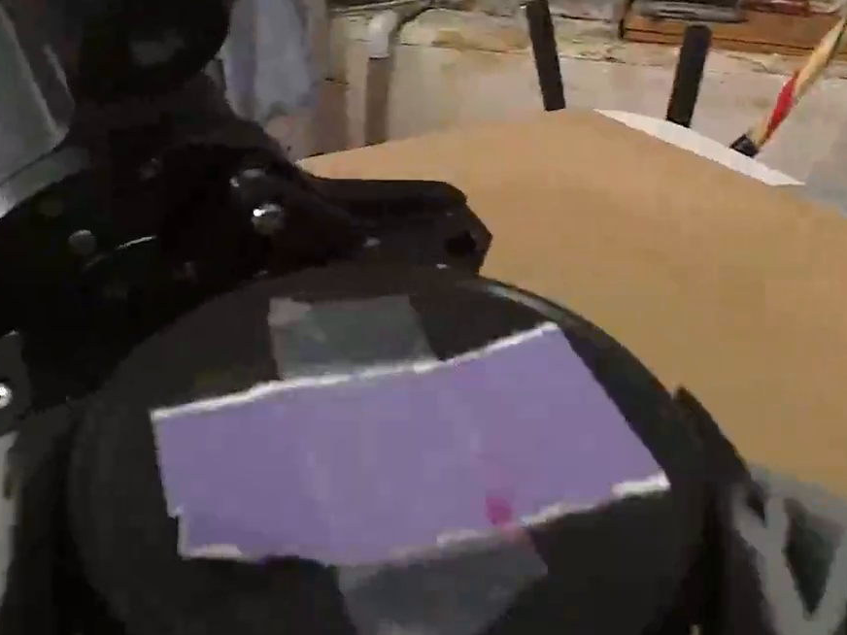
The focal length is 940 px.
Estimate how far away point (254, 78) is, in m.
1.147
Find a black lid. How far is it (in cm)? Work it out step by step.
Location: (383, 545)
Opposite edges: (73, 552), (698, 552)
Span in the image = 698 - 73 = 625 px
True span: about 6.3 cm
Depth = focal length * true span / span in the image = 940 * 6.3 / 625 = 9.5 cm
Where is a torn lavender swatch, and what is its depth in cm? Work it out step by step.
Location: (409, 472)
Opposite edges: (167, 510), (622, 416)
Span in the image = sqrt((622 - 167)^2 + (510 - 416)^2) = 465 px
True span: about 5.2 cm
Depth = focal length * true span / span in the image = 940 * 5.2 / 465 = 10.5 cm
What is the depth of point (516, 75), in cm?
128.5
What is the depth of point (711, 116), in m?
1.216
